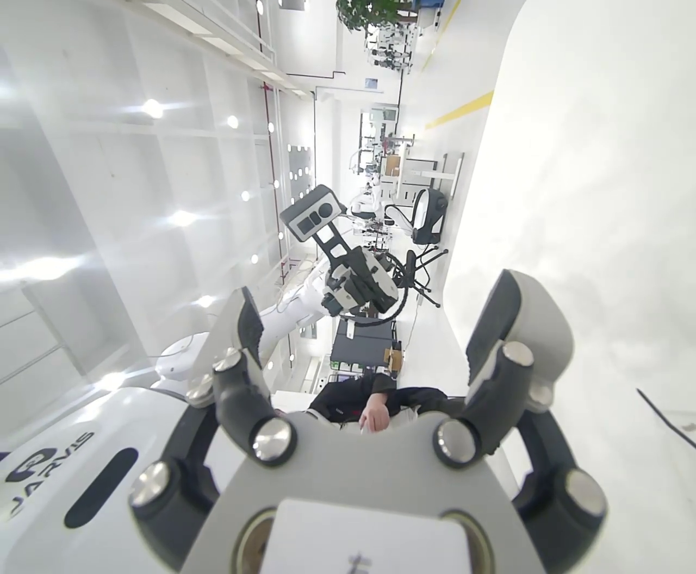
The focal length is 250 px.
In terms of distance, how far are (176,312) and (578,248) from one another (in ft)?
18.196

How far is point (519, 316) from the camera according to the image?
0.077 m

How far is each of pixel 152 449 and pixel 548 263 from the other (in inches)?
21.25

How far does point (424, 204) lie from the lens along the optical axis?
2908 mm

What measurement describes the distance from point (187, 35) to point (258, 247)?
13.048ft

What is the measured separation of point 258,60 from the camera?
492.9 cm

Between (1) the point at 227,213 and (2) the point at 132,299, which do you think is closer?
(2) the point at 132,299

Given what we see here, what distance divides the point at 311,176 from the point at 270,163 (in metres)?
1.067

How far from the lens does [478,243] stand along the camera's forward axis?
17.87 inches

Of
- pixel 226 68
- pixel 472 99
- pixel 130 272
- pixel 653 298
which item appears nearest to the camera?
pixel 653 298

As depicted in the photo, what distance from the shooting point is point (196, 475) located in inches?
2.50

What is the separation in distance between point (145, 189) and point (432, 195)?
14.065 feet

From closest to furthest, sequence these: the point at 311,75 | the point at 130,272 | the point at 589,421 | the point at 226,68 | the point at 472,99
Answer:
the point at 589,421
the point at 472,99
the point at 130,272
the point at 226,68
the point at 311,75

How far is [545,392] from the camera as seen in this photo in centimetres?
7.2

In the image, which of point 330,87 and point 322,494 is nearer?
point 322,494

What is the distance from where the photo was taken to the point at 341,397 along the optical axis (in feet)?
3.432

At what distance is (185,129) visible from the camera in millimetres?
4150

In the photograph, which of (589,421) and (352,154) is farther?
(352,154)

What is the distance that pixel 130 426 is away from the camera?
1.047 feet

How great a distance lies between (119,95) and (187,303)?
3276 mm

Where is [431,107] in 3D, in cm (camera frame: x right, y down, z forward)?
(105.7, -271.5, 408.2)

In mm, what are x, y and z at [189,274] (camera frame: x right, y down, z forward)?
(-3334, 107, 4489)

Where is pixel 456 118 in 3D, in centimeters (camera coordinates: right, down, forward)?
(103.7, -177.9, 285.9)
